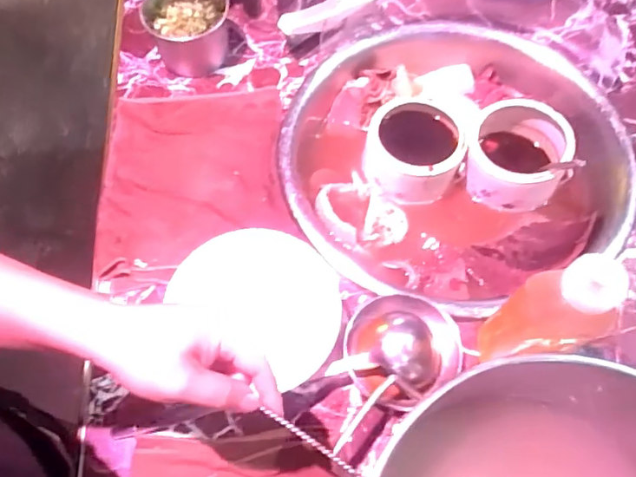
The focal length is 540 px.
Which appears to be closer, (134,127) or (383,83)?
(134,127)

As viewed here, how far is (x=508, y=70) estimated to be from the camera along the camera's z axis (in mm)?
800

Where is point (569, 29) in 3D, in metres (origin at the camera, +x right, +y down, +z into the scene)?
(0.363, -0.303, 0.800)

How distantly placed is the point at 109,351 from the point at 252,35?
1.896 feet

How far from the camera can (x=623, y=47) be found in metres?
0.78

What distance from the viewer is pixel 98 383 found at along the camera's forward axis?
1.852 feet

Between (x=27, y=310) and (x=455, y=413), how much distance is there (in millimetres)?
449

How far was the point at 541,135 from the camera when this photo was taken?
772 millimetres

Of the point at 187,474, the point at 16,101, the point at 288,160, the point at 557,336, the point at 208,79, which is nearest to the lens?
the point at 557,336

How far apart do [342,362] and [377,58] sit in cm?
47.6

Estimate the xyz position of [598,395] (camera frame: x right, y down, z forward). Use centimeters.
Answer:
(28.6, 16.0, 56.5)

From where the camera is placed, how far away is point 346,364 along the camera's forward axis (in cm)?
53.4

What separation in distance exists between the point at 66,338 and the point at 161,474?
0.769ft

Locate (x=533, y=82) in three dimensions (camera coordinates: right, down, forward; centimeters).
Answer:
(31.0, -22.5, 79.7)

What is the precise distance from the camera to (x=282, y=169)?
671 millimetres

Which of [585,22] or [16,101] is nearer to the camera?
[585,22]

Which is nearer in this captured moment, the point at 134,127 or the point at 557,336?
the point at 557,336

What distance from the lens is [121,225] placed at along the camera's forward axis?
0.64 meters

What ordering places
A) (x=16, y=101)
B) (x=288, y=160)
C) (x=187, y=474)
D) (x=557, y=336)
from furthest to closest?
(x=16, y=101)
(x=288, y=160)
(x=187, y=474)
(x=557, y=336)

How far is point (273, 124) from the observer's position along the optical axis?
0.71 meters

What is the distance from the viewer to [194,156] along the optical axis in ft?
2.25

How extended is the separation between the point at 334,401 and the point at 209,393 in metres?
0.23

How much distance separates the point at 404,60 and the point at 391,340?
0.45m
